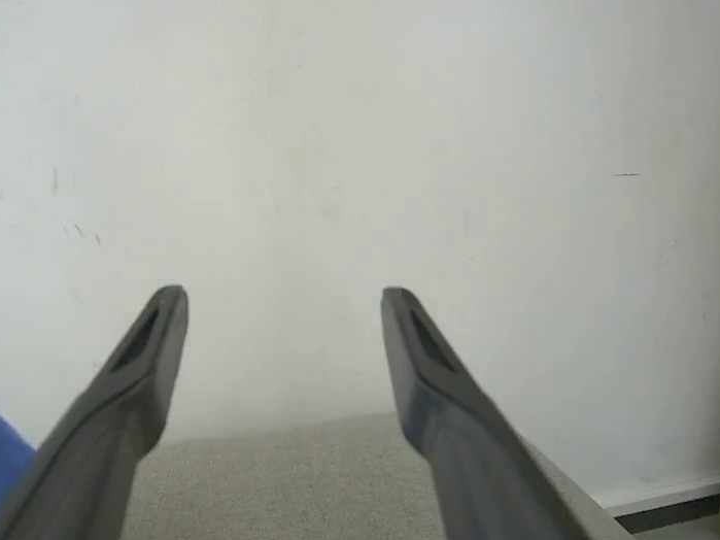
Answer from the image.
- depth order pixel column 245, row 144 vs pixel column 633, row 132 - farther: pixel column 633, row 132
